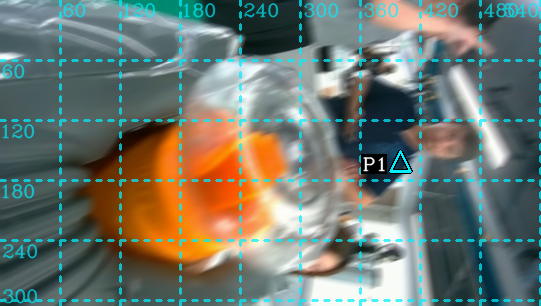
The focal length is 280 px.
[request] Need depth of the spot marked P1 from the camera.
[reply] 1.35 m
